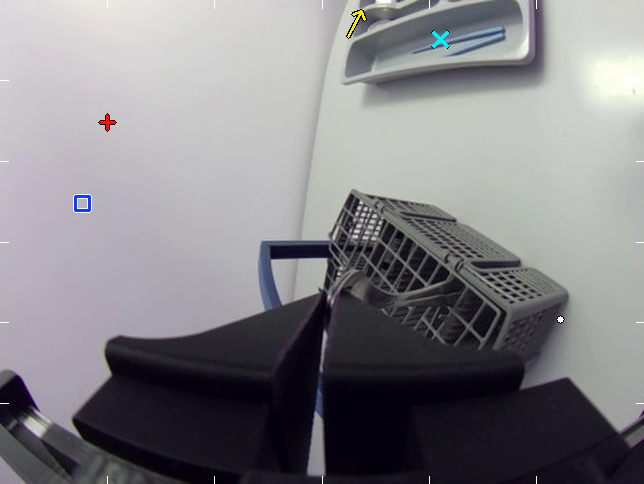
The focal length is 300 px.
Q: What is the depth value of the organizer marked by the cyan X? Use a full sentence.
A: The distance from the camera to the organizer marked by the cyan X is 13.1 inches.
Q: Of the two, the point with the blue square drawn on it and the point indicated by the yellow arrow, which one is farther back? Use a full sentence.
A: Out of the point with the blue square drawn on it and the point indicated by the yellow arrow, the one further from the camera is the point with the blue square drawn on it.
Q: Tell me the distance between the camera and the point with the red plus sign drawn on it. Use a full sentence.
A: The depth at the point with the red plus sign drawn on it is 21.1 inches.
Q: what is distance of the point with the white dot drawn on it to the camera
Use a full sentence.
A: The point with the white dot drawn on it lies at roughly 8.0 inches from the camera.
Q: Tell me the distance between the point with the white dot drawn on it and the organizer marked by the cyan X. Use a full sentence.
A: From the point with the white dot drawn on it to the organizer marked by the cyan X it is 15.0 inches.
